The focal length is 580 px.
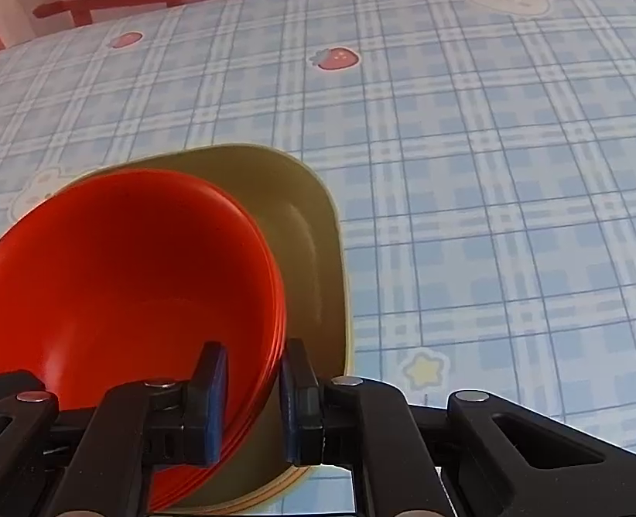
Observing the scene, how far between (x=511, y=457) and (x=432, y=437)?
0.02m

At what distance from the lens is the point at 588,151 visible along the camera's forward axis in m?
0.27

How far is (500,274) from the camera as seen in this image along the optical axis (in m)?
0.24

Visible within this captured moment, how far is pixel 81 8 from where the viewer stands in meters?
0.60

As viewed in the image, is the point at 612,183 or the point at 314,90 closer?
the point at 612,183

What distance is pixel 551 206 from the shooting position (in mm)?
257

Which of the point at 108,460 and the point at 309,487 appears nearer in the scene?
the point at 108,460

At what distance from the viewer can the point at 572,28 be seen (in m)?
0.34

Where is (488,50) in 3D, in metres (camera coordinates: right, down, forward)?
(0.109, -0.128, 0.335)

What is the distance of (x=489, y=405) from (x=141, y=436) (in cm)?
5.5

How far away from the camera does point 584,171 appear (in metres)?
0.27

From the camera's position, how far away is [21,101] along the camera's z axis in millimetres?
399

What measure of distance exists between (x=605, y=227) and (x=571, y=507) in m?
0.22

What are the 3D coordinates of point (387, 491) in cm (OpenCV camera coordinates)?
(0.9, 2.8, 6.6)

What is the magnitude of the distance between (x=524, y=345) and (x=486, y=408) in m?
0.14

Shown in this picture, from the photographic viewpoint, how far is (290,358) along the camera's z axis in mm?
121

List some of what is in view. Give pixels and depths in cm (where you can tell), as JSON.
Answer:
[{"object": "red bowls", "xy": [124, 283], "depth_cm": 20.0}, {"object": "olive plates", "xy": [300, 237]}]

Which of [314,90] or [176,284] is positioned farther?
[314,90]
